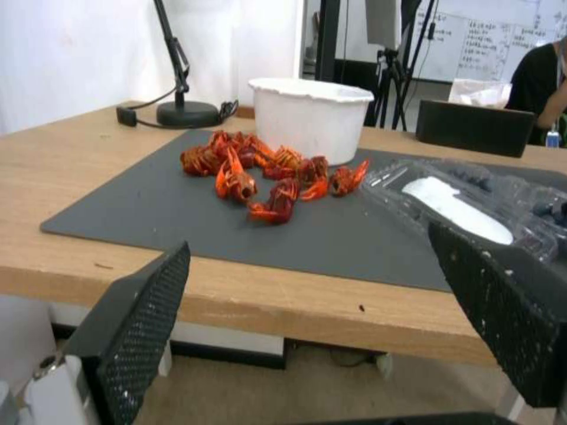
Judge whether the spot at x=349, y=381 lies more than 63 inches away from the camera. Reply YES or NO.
NO
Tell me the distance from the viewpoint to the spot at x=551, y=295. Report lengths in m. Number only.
0.072
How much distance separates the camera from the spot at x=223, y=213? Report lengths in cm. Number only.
33.0
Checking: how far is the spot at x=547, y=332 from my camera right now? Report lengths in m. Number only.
0.066
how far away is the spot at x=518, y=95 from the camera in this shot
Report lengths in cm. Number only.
167.2
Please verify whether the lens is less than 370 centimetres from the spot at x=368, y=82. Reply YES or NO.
YES
